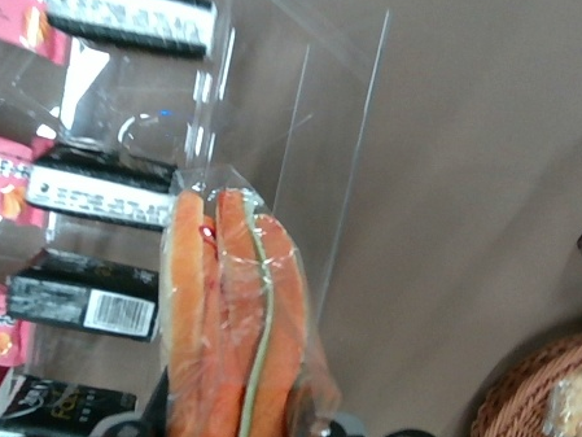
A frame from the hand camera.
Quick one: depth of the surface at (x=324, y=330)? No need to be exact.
Depth: 44 centimeters.

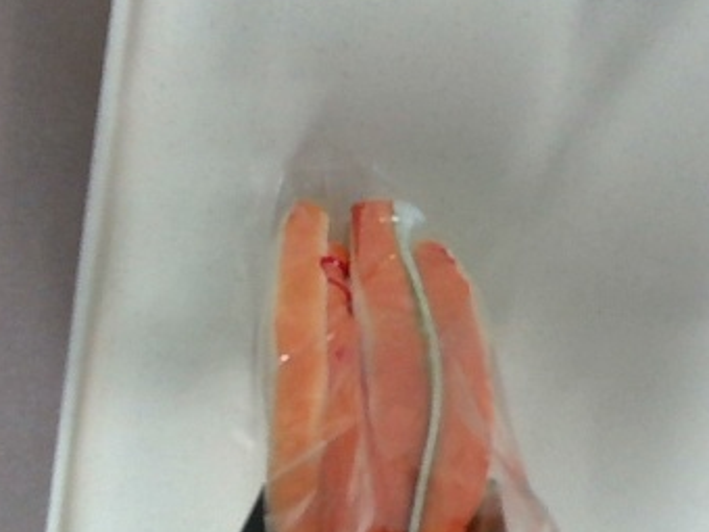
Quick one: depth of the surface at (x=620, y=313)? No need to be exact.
Depth: 23 centimeters.

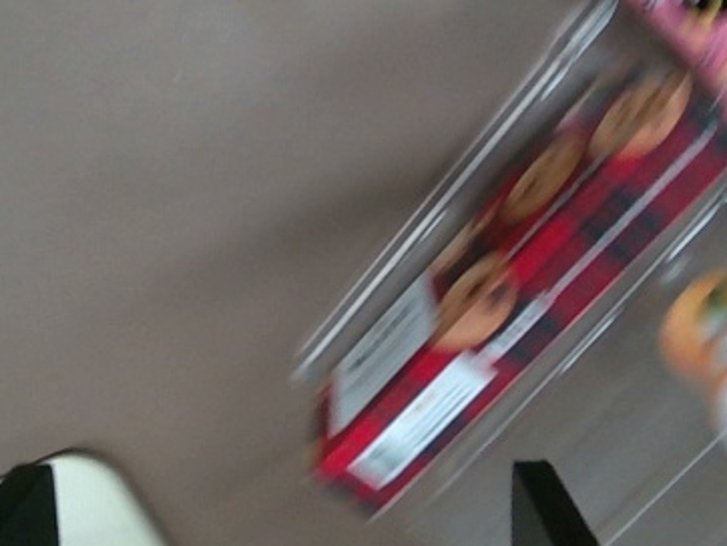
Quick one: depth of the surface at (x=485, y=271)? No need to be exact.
Depth: 35 centimeters.

